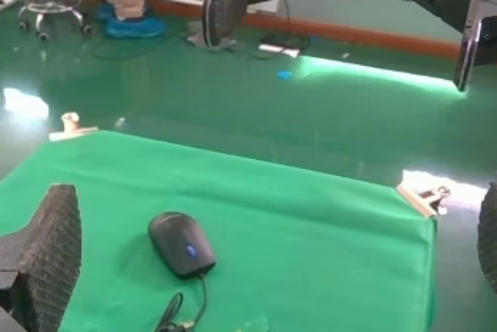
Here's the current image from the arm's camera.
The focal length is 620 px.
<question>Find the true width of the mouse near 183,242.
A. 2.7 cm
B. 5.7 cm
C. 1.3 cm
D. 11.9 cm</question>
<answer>B. 5.7 cm</answer>
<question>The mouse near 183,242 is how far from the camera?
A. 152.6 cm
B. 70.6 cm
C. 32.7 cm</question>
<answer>B. 70.6 cm</answer>
